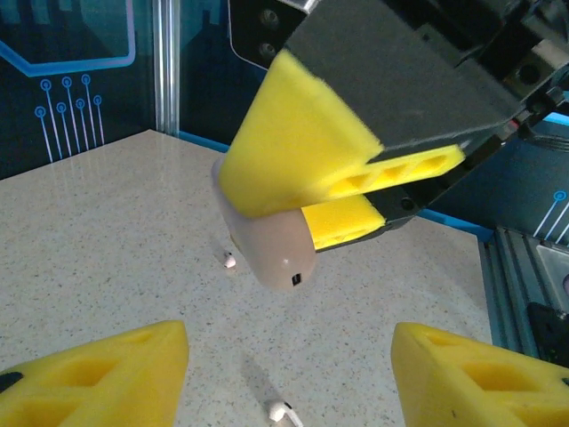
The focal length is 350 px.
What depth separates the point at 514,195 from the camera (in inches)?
23.66

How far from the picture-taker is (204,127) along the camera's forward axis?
79.6 cm

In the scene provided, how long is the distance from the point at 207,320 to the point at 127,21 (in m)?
0.58

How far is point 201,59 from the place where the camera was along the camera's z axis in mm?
723

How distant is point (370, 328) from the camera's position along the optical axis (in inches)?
15.07

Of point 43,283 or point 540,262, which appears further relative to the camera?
point 540,262

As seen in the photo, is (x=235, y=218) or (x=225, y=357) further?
(x=225, y=357)

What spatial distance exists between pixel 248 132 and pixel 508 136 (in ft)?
0.28

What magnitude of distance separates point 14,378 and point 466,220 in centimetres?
71.0

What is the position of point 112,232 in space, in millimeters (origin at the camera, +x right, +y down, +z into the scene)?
(-226, 26, 454)

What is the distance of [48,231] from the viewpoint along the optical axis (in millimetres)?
435

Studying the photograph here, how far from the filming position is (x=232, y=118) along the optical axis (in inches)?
29.83

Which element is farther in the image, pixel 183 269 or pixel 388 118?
pixel 183 269

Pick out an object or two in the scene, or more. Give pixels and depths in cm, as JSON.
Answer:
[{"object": "pale earbud", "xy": [229, 260], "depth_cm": 42.8}]

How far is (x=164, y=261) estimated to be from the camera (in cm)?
42.3

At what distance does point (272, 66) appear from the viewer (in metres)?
0.08

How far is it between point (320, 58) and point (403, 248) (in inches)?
19.18

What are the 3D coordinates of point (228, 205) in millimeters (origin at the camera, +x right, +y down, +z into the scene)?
(-15, -2, 94)
